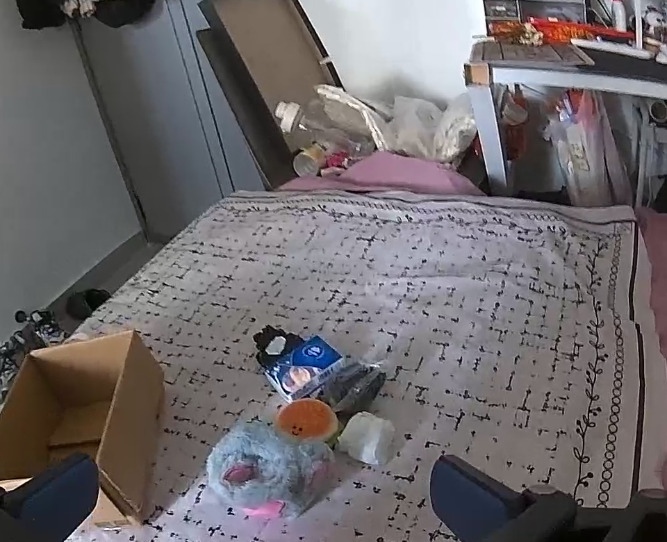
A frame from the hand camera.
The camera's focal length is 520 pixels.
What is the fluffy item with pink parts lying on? It is lying on the patterned sheet covering the bed.
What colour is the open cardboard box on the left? The open cardboard box is brown.
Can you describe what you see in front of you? I see a bed with a patterned sheet holding a small group of mixed items and an open box, with a table and plastic bags behind it and parts of my gripper at the bottom edge.
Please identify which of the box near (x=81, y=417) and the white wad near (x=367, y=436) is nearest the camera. white wad
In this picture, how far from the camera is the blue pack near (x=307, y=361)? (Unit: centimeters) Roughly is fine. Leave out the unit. 54
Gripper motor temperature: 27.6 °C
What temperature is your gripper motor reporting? My gripper motor is reporting 27.6 °C.
